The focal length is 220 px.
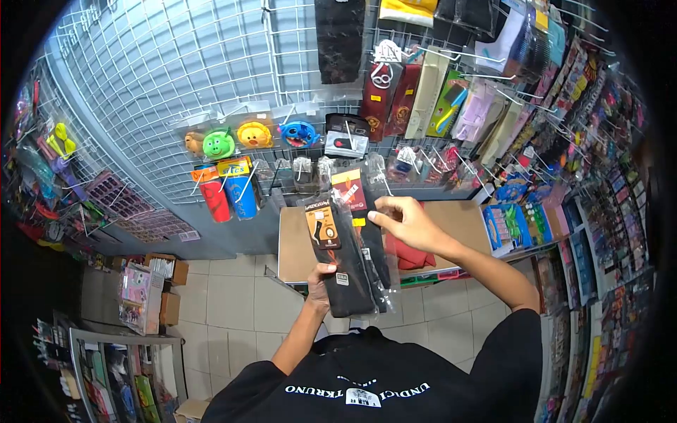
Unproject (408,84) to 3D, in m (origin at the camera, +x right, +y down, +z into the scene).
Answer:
(0.157, -0.269, 0.367)

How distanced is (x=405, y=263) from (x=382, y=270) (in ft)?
1.414

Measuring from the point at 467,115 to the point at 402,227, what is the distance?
1.250ft

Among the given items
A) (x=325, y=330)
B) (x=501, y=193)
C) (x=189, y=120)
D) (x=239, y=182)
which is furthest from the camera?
(x=325, y=330)

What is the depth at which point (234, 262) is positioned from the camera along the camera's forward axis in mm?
1474

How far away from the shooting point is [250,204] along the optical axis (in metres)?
0.680

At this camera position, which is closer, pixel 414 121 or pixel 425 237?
pixel 425 237

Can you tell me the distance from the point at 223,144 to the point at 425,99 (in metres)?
0.510

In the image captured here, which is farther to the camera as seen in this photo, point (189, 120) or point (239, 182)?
point (239, 182)

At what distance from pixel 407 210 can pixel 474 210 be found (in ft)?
2.619

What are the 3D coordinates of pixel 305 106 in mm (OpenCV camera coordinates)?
(-59, -248, 452)

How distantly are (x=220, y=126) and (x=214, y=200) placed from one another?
0.263 metres

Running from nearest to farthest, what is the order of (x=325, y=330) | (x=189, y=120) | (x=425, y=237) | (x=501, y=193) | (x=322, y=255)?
(x=425, y=237) → (x=322, y=255) → (x=189, y=120) → (x=501, y=193) → (x=325, y=330)

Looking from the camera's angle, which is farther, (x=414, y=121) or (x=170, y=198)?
(x=170, y=198)

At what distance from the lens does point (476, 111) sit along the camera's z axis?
407 mm

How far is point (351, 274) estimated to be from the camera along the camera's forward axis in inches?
13.46

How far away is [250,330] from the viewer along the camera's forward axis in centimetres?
126.5

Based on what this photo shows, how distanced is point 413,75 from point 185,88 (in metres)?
0.506

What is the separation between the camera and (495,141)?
48.4 cm

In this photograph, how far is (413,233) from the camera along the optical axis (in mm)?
287

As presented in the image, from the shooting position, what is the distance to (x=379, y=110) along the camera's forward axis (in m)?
0.442

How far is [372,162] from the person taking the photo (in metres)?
0.606

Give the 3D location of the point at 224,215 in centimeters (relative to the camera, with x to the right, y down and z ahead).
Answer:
(-35.9, 0.2, 66.9)
